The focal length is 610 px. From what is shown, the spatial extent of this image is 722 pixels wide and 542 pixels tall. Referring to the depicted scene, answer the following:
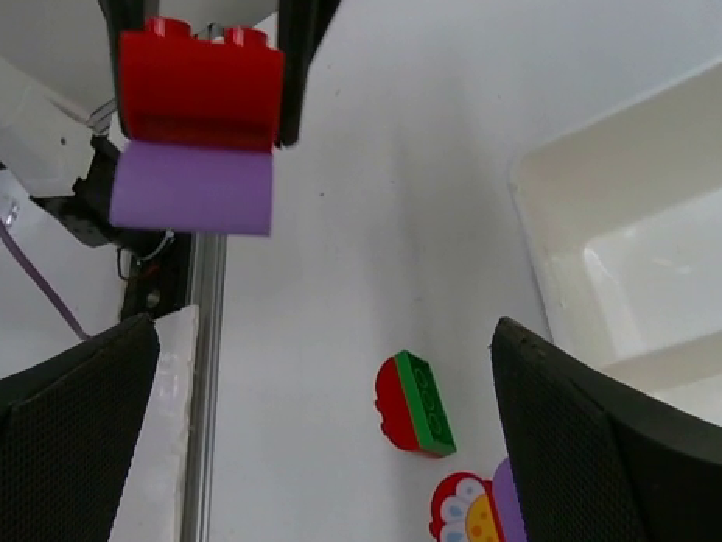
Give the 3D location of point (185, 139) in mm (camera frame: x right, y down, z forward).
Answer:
(-36, -27, 125)

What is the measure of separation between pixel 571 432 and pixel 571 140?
25.3 cm

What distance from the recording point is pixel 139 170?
12.0 cm

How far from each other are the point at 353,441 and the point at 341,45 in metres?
0.409

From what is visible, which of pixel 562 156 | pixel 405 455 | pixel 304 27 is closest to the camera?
pixel 304 27

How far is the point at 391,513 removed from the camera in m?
0.390

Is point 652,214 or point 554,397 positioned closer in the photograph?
point 554,397

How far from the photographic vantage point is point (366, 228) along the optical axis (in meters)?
0.504

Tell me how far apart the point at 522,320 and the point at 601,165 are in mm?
109

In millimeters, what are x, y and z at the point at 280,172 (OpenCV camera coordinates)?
(-80, -98, 603)

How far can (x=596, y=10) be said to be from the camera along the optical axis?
45.6 cm

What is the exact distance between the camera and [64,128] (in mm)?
514

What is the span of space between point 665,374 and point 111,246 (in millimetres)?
640

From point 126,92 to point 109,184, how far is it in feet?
1.571

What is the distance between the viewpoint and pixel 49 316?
2.513 feet

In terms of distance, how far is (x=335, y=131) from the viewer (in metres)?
0.580

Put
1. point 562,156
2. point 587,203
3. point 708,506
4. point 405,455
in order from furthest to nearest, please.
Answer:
point 405,455, point 587,203, point 562,156, point 708,506

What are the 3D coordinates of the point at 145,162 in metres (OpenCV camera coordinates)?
(-0.043, -0.022, 0.121)

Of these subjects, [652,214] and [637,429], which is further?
[652,214]

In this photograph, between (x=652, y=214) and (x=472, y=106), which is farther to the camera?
(x=472, y=106)

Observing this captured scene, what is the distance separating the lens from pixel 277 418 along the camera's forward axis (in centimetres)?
47.7

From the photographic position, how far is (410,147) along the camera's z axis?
1.683 feet

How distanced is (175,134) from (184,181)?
0.037 feet
